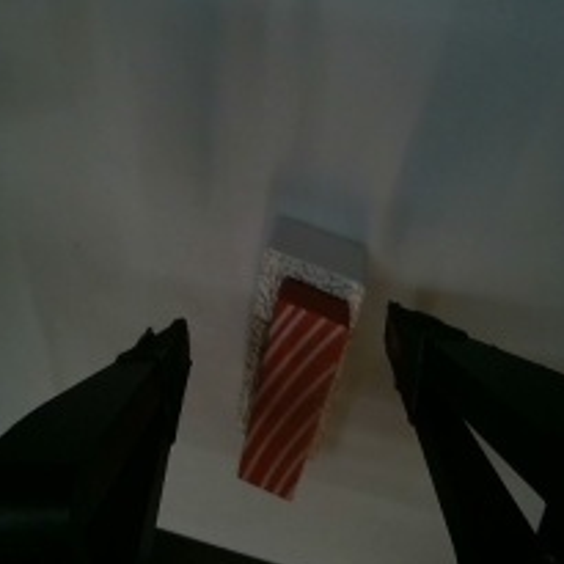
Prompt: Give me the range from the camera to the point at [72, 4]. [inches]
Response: 6.7 inches.

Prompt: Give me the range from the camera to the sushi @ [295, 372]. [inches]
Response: 6.7 inches.

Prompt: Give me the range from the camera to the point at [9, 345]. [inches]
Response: 10.1 inches.

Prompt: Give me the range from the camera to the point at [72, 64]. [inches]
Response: 7.1 inches.

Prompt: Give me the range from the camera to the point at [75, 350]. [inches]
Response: 9.7 inches.

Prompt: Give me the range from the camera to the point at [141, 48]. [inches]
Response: 6.7 inches.

